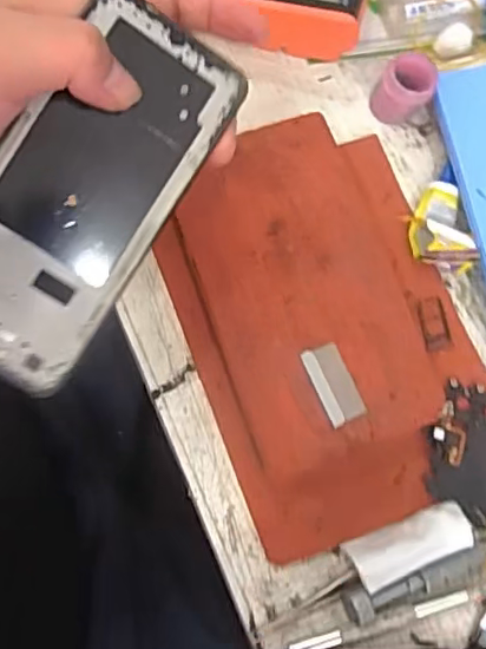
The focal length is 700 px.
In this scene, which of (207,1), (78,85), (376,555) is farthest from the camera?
(376,555)

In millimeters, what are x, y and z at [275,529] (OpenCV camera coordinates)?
(16, 106, 365)

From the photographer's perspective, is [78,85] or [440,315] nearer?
[78,85]

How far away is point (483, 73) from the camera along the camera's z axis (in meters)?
0.41

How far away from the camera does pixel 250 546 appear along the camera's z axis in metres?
0.36

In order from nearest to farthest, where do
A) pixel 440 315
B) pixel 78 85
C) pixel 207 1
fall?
pixel 78 85
pixel 207 1
pixel 440 315

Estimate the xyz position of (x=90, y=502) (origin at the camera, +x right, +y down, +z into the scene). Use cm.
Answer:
(-11.0, 12.7, 49.5)

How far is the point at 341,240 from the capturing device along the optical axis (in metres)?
0.37

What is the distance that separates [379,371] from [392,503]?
0.07m

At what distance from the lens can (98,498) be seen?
50.4cm

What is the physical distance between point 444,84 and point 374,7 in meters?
0.07

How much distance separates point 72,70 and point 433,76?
234 mm

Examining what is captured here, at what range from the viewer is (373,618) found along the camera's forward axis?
1.164 feet

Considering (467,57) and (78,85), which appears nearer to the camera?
(78,85)

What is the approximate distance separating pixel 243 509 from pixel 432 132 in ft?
0.82

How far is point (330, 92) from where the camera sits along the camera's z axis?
426 mm

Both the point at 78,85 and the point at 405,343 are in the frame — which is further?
the point at 405,343

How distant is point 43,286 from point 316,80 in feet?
0.76

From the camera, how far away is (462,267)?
395mm

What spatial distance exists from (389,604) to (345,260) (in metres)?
0.17

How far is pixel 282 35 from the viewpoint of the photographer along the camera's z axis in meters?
0.40

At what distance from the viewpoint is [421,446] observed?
377mm

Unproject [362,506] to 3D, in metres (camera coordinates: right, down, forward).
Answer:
(0.061, 0.093, 0.366)
